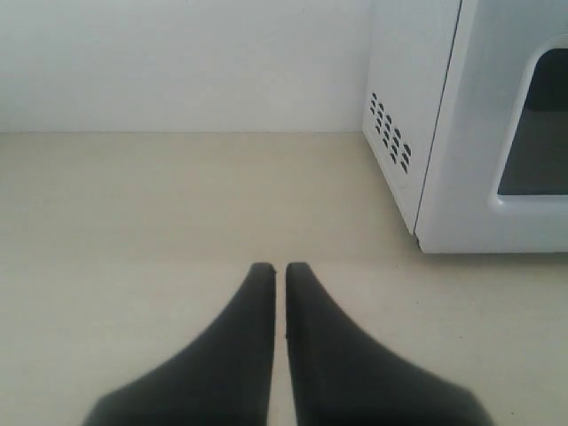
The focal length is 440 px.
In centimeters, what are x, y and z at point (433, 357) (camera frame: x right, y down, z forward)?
(10.9, 11.8, 31.8)

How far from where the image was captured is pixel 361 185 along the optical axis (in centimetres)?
52.8

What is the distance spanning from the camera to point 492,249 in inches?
15.10

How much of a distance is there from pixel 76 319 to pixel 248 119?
1.237 feet

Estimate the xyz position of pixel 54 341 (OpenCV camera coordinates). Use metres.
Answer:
(-0.166, 0.108, 0.322)

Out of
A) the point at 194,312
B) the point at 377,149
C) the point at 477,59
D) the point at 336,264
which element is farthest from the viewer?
the point at 377,149

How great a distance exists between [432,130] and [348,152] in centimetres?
24.8

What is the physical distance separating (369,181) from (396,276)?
0.171 metres

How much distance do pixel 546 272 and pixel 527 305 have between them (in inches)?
2.15

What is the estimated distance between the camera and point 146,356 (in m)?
0.313

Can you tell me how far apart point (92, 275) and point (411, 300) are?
274 mm

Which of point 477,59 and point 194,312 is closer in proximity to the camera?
point 477,59

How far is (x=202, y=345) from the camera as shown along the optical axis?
75 millimetres

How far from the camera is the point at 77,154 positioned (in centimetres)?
57.8

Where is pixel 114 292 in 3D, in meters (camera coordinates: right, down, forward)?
(-0.139, 0.083, 0.366)

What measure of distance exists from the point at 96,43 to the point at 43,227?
261mm

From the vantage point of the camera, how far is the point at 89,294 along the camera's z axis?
1.193 ft

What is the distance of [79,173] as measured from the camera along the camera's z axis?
0.537 metres

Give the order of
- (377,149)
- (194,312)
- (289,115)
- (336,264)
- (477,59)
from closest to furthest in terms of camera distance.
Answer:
(477,59), (194,312), (336,264), (377,149), (289,115)

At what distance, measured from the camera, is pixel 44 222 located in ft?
1.473

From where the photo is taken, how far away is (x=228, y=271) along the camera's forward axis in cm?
39.1

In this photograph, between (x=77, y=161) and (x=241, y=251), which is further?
(x=77, y=161)

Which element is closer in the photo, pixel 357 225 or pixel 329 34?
pixel 357 225
